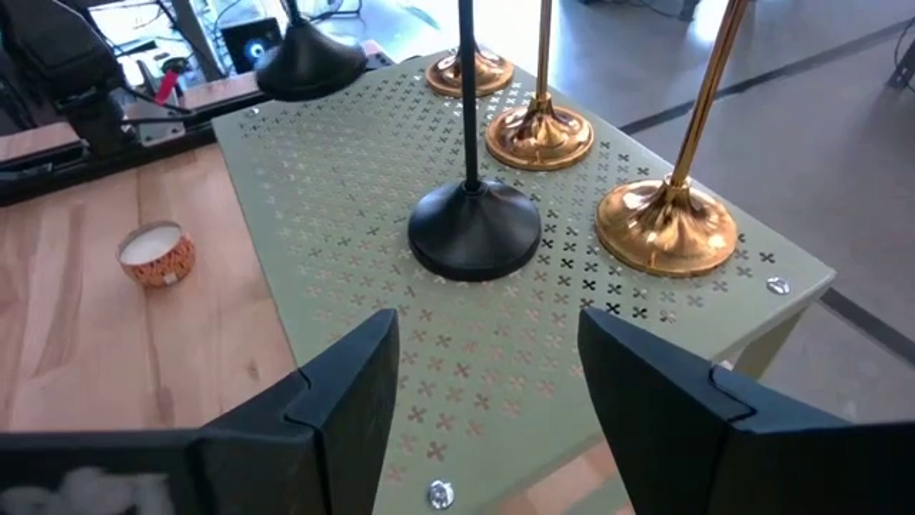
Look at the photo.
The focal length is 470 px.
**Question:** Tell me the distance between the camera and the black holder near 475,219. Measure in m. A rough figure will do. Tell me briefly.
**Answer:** That's 0.22 metres.

